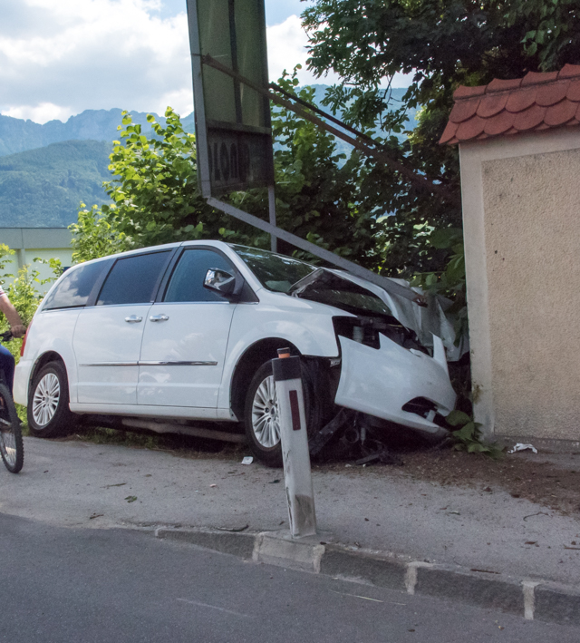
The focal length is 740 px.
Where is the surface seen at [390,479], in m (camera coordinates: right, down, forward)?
(0.69, 1.09, 5.10)

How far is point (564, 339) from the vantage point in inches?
222

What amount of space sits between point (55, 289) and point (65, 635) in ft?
17.9

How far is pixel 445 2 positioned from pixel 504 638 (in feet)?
23.3

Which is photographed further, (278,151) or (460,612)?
(278,151)

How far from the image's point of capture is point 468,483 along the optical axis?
493 cm

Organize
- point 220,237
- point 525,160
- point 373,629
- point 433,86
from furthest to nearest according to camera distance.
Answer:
point 220,237
point 433,86
point 525,160
point 373,629

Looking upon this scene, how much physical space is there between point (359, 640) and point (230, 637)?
527mm

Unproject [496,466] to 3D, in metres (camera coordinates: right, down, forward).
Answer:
(1.50, 1.06, 5.36)

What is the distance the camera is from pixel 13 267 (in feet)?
201

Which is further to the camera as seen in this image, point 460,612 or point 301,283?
point 301,283

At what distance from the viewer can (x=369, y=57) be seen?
331 inches

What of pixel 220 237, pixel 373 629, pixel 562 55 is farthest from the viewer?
pixel 220 237

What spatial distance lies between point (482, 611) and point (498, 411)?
2.81 metres

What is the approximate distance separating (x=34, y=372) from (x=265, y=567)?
4705 mm

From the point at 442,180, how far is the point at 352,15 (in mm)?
2154

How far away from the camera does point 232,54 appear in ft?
27.0

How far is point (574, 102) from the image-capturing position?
5355 mm

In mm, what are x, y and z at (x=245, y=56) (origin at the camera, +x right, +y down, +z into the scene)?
(-526, -3105, 8633)

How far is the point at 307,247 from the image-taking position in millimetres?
7539

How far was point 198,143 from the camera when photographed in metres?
7.15

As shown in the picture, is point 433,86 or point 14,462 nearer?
point 14,462

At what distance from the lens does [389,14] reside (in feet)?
26.4
